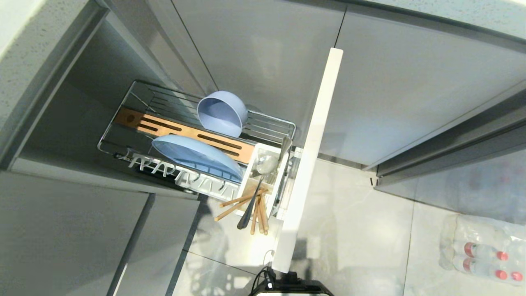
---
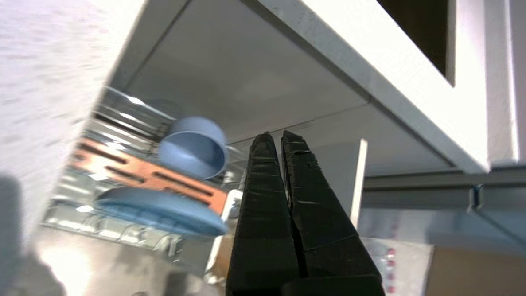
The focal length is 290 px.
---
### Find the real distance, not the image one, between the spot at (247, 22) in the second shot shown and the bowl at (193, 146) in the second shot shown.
21.4 cm.

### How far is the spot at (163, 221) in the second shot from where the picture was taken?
43.7 cm.

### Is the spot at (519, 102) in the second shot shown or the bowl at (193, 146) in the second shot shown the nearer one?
The bowl at (193, 146) in the second shot shown.

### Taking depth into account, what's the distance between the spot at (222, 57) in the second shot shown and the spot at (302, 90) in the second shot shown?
13.0 cm.

